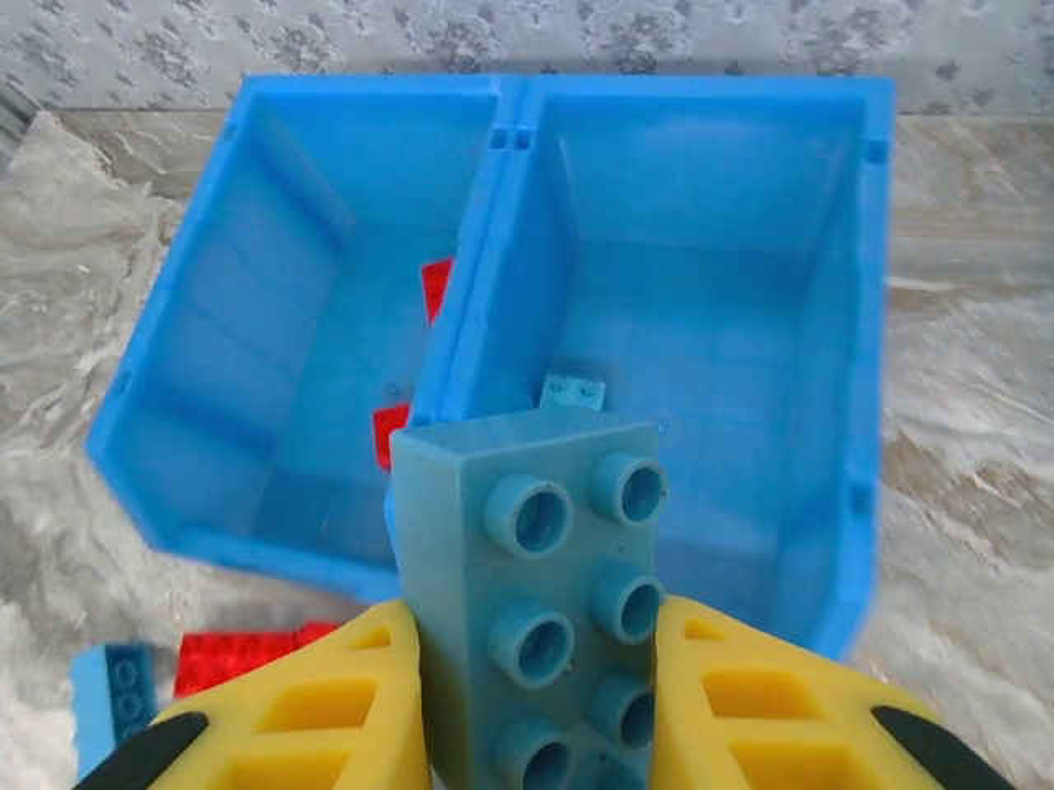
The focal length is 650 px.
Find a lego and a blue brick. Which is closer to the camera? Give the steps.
Lego: pixel (562, 390), depth ≈ 32.9 cm
Blue brick: pixel (529, 509), depth ≈ 7.9 cm
Comparison: 7.9 < 32.9
Closer: blue brick
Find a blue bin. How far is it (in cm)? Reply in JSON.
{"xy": [682, 254], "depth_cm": 36.4}
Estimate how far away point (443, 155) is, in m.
0.337
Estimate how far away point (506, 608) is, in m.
0.079
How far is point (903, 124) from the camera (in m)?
0.371
